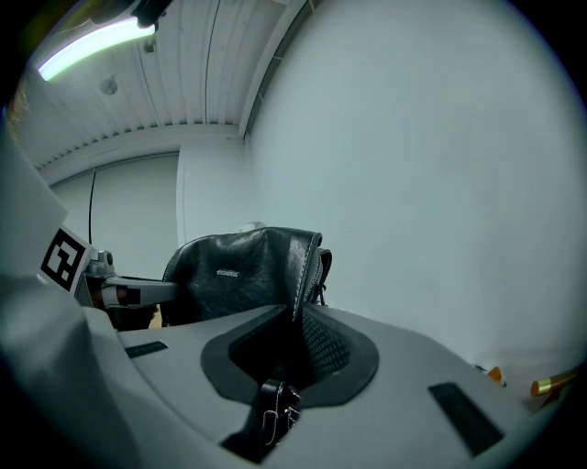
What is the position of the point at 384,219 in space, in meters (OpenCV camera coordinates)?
(0.275, -0.047, 0.379)

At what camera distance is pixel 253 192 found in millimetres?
1683

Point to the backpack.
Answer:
[234, 266]

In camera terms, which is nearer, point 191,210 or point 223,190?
point 191,210

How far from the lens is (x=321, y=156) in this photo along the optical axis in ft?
1.97

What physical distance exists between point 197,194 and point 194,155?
27.25 inches

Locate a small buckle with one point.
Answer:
[273, 412]

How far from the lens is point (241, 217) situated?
76.77 inches

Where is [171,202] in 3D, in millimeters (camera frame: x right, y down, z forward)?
(-1835, -474, 1634)

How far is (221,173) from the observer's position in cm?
189.1

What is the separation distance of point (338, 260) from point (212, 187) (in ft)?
6.72

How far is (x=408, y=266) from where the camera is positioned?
32.1cm

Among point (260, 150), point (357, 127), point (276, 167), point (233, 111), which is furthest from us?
point (233, 111)

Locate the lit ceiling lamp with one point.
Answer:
(92, 46)

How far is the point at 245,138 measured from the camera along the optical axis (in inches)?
80.03

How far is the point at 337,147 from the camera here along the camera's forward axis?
503 millimetres

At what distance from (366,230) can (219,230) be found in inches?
74.16

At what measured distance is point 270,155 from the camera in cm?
116.9

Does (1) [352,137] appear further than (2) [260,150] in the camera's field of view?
No

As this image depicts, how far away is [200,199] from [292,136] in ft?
5.35
